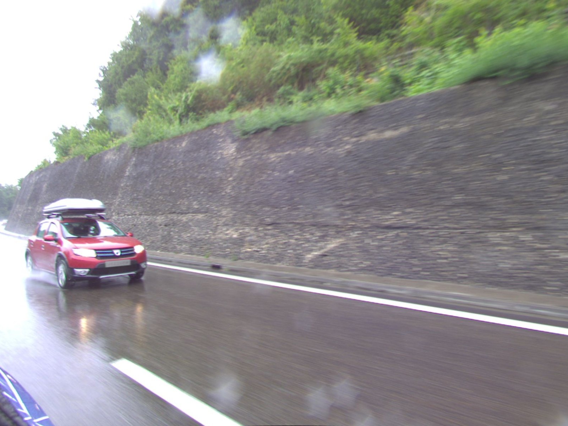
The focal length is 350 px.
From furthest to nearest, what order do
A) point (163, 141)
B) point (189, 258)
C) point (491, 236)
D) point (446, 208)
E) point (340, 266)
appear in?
1. point (163, 141)
2. point (189, 258)
3. point (340, 266)
4. point (446, 208)
5. point (491, 236)

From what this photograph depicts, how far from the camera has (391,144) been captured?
8.34 meters

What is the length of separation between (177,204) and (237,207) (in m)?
3.95

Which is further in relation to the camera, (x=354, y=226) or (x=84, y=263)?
(x=84, y=263)

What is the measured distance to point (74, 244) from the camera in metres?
9.12

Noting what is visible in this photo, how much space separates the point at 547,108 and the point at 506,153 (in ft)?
3.17

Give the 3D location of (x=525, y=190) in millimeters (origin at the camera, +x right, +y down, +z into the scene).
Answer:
(4309, -397, 6197)

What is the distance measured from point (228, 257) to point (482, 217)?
738 centimetres

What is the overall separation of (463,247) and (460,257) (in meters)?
0.19

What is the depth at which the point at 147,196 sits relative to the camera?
16.5 meters

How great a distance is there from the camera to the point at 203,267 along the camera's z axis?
36.2 ft

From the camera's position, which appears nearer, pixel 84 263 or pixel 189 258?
pixel 84 263

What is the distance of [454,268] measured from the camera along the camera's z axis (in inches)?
263

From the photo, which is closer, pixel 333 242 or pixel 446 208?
pixel 446 208

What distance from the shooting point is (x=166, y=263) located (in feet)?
39.4

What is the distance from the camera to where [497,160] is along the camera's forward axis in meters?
6.65

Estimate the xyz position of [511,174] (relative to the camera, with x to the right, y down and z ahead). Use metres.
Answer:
(4.20, -0.68, 6.43)

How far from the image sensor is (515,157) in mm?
6464

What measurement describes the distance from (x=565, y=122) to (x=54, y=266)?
1118 cm

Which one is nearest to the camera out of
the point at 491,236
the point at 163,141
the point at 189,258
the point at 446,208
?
the point at 491,236

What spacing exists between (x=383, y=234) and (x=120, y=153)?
707 inches

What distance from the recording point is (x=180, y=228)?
13.8 meters

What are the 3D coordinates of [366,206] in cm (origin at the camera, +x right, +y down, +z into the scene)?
(196, -15, 832)
